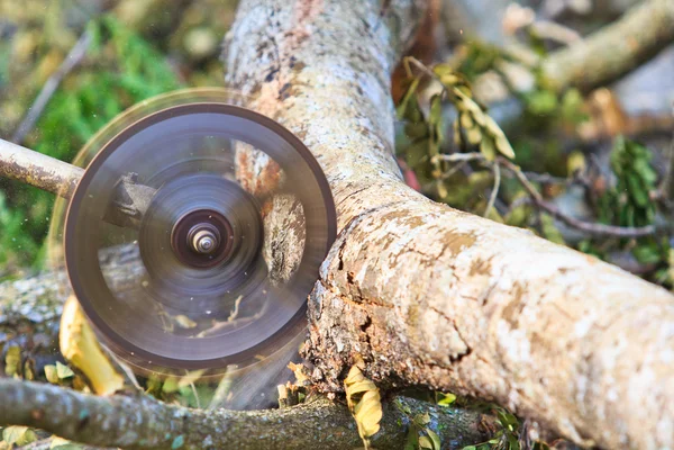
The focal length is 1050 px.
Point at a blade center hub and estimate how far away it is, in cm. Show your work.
Location: (202, 239)
Edge pixels: (171, 243), (233, 234)
Apparent size = sqrt((233 - 171)**2 + (243 - 234)**2) = 63 px
True size ~ 5.5 cm
Depth = focal length * true size / apparent size = 1050 * 5.5 / 63 = 91.7 cm
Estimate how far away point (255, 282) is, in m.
0.959
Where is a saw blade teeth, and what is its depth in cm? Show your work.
Location: (196, 234)
Edge pixels: (171, 374), (220, 90)
Apparent size = sqrt((220 - 171)**2 + (374 - 90)**2) = 288 px
True size ~ 25.7 cm
Depth = focal length * true size / apparent size = 1050 * 25.7 / 288 = 93.7 cm
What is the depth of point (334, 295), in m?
0.909
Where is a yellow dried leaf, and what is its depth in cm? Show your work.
Location: (87, 350)
Edge pixels: (63, 306), (110, 394)
Apparent size = sqrt((110 - 63)**2 + (394 - 306)**2) = 100 px
True size ~ 7.6 cm
Depth = focal length * true size / apparent size = 1050 * 7.6 / 100 = 79.8 cm
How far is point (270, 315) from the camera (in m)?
0.944
